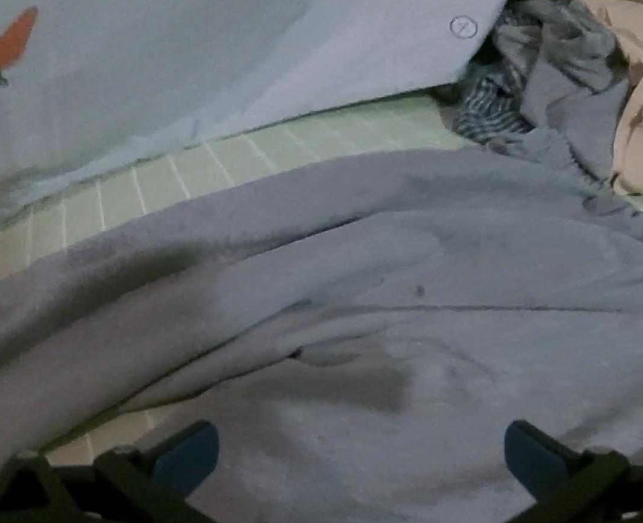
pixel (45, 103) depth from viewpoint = 302 mm.
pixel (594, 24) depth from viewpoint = 326 mm.
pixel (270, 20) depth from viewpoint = 376 mm.
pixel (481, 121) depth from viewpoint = 400 mm.
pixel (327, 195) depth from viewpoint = 286 mm.
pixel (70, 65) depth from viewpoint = 295 mm.
